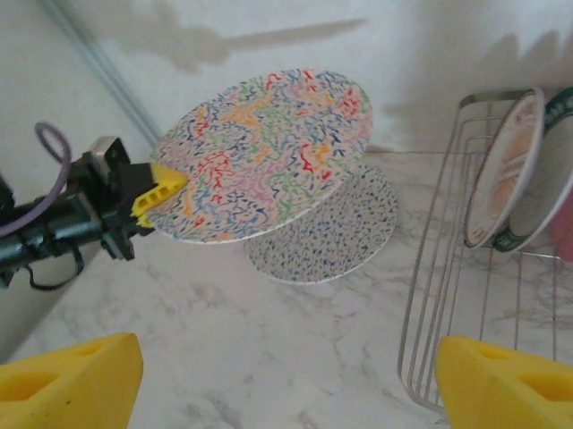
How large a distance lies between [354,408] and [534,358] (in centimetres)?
34.8

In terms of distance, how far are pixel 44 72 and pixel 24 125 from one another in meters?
0.11

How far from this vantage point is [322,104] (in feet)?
1.22

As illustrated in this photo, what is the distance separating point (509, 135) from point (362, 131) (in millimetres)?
227

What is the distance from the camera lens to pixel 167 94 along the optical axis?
758 millimetres

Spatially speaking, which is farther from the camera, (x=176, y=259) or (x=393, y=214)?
(x=176, y=259)

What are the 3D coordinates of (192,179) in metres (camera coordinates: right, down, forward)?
(-0.097, -0.040, 0.365)

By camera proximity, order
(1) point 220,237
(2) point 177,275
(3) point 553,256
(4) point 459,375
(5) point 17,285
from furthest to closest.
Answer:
1. (5) point 17,285
2. (2) point 177,275
3. (3) point 553,256
4. (1) point 220,237
5. (4) point 459,375

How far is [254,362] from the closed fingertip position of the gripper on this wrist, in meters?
0.39

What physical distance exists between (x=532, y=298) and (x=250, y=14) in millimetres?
527

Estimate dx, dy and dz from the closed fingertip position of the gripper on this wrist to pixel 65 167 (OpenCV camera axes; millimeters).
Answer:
(-193, -80, 211)

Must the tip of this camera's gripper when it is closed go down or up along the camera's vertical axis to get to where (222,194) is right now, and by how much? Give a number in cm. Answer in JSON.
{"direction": "up", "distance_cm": 5.8}

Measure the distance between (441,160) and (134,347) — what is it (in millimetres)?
567

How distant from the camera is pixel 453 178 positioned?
532 millimetres

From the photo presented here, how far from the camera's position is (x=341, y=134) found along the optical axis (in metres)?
0.33

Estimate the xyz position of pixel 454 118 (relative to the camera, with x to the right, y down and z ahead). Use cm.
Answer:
(24.7, -14.6, 51.5)

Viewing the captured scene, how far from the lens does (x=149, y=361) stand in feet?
1.68

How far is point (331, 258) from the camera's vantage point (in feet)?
1.64

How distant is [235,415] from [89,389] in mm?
400

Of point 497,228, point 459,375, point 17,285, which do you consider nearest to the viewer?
point 459,375

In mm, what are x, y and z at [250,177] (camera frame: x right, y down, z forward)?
(-34, -38, 336)

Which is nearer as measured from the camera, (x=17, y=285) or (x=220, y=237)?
(x=220, y=237)

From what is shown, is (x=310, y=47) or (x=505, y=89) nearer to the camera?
(x=505, y=89)

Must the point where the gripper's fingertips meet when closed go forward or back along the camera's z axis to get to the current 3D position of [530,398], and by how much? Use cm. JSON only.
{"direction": "back", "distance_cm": 3.2}

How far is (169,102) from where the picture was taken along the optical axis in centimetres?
77.8

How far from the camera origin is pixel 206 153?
387 millimetres

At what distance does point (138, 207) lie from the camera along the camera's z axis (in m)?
0.34
